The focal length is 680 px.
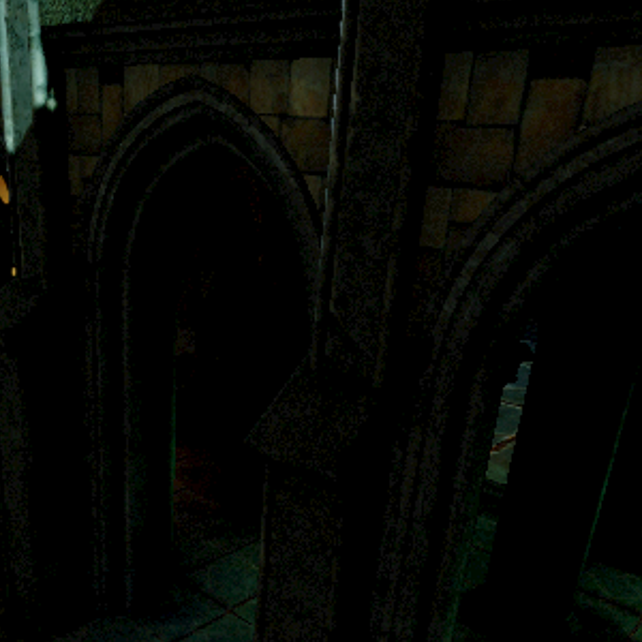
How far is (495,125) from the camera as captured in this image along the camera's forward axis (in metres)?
3.48

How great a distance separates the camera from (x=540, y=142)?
336 cm

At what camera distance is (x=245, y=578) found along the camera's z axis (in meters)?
7.13

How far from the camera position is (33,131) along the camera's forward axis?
5.40 m

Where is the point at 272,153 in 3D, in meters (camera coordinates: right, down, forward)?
(-0.31, -0.96, 4.38)

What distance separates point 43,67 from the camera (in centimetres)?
529

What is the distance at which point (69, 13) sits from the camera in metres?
4.98

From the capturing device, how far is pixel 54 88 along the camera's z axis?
544 centimetres

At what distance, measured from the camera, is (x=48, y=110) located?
5418 mm

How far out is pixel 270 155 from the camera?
14.4 ft
